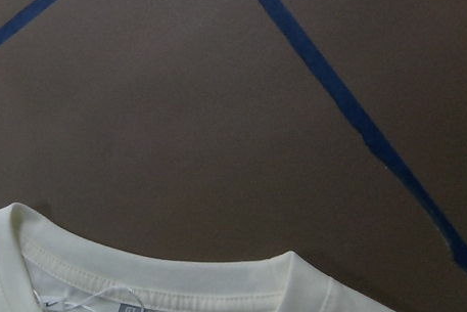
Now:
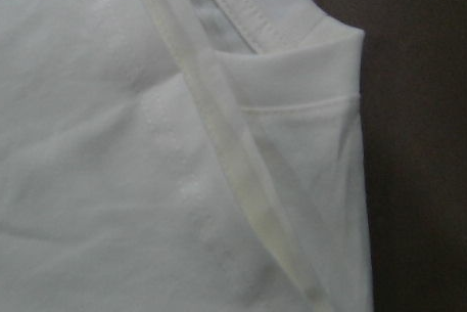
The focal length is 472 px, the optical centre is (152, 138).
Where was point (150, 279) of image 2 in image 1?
out of view
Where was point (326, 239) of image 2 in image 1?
out of view
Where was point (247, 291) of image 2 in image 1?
out of view
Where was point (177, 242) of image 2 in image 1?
out of view
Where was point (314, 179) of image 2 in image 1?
out of view
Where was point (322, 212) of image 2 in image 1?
out of view
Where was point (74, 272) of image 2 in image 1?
out of view
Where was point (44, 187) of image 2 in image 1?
out of view
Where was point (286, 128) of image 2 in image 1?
out of view
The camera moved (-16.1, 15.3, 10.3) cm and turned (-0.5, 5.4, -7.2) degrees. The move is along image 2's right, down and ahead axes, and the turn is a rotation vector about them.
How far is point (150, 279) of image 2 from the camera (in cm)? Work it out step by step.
Match in image 1: out of view, so can't triangulate
Estimated depth ~ 17.2 cm
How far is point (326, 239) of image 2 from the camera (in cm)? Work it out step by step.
Match in image 1: out of view, so can't triangulate
Estimated depth ~ 16.4 cm
